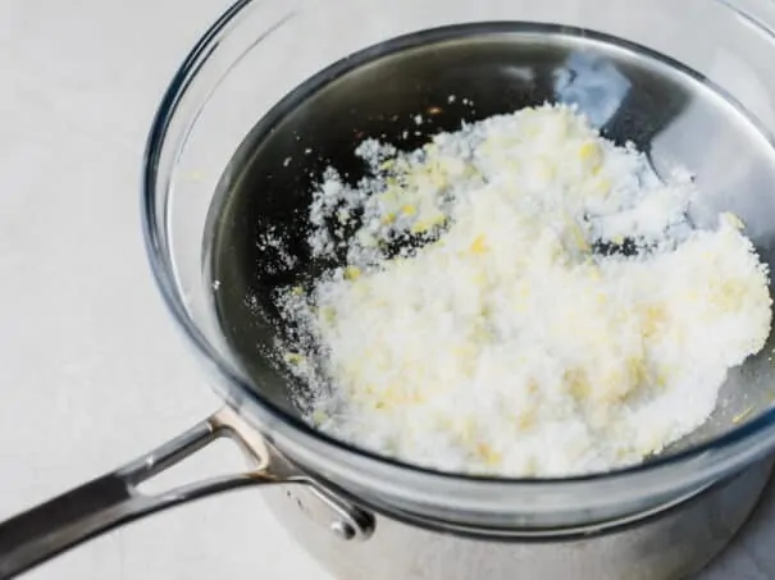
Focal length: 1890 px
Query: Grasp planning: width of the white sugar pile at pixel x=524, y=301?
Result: approx. 12.5 cm
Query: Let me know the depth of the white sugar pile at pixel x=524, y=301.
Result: approx. 48.8 cm
